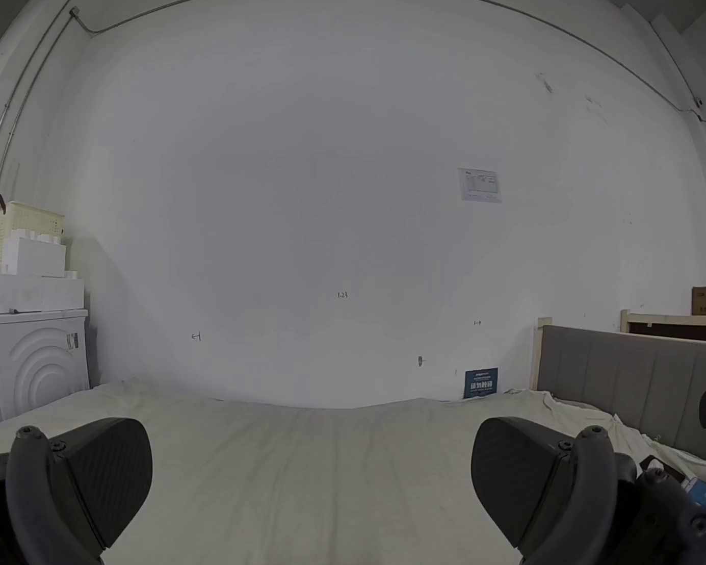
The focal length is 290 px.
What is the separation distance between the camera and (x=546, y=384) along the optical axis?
1.07 m

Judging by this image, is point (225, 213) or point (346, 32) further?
point (346, 32)

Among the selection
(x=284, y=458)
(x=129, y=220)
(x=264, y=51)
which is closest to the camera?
(x=284, y=458)

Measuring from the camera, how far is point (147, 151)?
115.2cm

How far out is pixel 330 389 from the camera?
1172 mm

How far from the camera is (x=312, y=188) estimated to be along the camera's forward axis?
1212 mm

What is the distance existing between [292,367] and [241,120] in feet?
3.93

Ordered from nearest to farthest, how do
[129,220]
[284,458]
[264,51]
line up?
[284,458] → [129,220] → [264,51]

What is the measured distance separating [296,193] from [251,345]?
2.277ft

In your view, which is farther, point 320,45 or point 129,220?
point 320,45

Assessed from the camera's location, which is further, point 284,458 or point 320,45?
point 320,45

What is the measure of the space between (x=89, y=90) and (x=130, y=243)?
1.38m

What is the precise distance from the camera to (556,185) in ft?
4.31

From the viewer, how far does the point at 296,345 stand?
117.3 centimetres

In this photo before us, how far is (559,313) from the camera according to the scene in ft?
4.20

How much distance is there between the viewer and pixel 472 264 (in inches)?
49.35

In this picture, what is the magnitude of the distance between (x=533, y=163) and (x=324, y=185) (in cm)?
114.2

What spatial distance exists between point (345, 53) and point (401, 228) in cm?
104.2

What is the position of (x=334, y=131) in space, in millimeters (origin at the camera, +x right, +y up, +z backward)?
(-71, 704, -1233)

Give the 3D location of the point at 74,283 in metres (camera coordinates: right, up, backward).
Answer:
(-1.332, -0.011, -0.949)

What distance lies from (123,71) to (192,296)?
1.69 m

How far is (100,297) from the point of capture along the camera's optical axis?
1101 millimetres

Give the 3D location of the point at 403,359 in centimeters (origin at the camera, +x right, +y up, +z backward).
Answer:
(22.3, -32.7, -120.7)
